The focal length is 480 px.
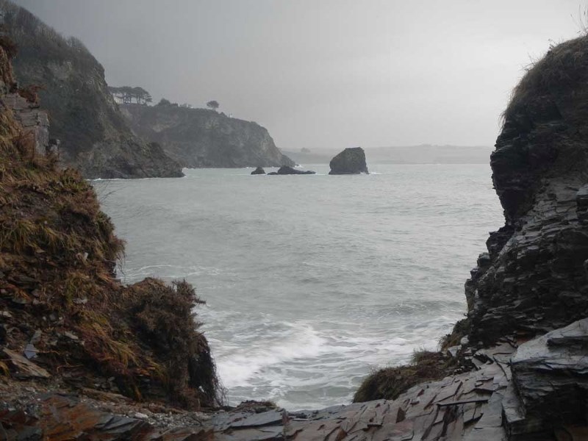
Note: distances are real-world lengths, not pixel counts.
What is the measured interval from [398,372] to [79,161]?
71729 mm

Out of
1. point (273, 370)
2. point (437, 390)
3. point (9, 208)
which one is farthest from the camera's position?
point (273, 370)

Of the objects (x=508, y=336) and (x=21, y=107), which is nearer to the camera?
(x=508, y=336)

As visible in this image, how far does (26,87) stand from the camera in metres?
13.2

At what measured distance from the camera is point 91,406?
5.15 m

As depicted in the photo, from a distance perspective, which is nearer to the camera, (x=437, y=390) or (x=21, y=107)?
(x=437, y=390)

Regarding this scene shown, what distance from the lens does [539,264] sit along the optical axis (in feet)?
23.2

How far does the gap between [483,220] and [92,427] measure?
33.8m

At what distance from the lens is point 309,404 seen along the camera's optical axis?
8.92 meters

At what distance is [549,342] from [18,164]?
8792 mm

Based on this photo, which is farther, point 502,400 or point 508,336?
point 508,336

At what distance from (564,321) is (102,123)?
83452 mm

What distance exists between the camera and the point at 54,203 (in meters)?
7.96

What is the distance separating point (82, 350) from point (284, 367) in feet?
17.9

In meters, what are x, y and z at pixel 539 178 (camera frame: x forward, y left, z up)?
(8.95, -4.62, 0.79)

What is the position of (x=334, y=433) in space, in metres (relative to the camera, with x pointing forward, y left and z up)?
(5.29, -0.45, -2.36)

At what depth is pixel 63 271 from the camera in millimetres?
7090

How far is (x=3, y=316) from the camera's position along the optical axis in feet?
19.1

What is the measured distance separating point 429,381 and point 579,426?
307 centimetres

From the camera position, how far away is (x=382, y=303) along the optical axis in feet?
49.8

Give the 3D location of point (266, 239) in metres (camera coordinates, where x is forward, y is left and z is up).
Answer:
(25.77, 1.49, -1.05)

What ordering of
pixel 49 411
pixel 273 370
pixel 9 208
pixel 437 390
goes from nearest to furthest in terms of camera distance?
1. pixel 49 411
2. pixel 437 390
3. pixel 9 208
4. pixel 273 370

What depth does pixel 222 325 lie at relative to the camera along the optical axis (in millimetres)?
13055
